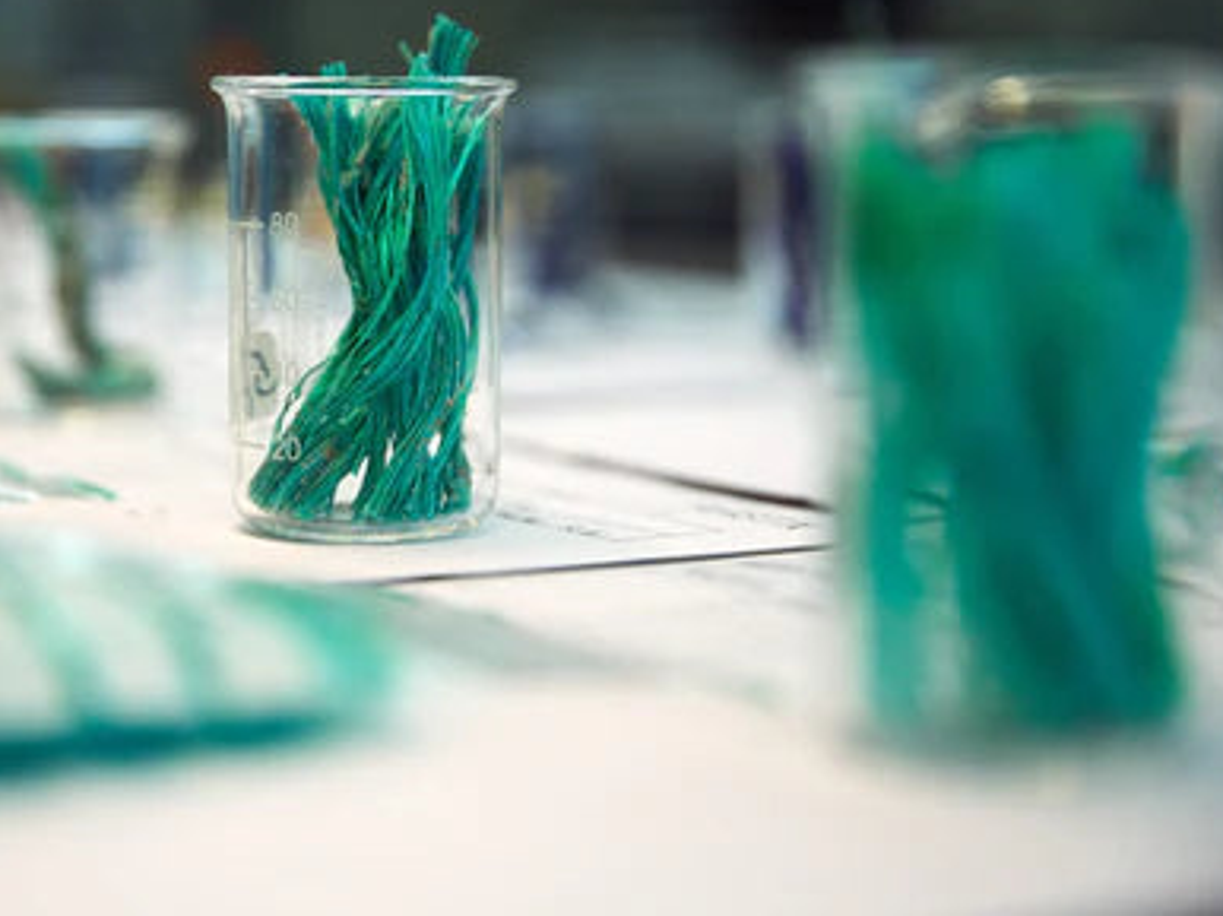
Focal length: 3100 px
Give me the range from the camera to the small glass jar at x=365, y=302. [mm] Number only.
538
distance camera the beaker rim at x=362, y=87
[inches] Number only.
21
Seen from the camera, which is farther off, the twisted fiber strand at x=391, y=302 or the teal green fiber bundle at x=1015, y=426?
twisted fiber strand
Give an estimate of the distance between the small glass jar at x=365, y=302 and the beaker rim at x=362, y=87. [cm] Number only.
4
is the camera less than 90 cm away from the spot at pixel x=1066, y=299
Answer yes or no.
yes
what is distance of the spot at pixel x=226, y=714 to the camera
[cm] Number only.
42
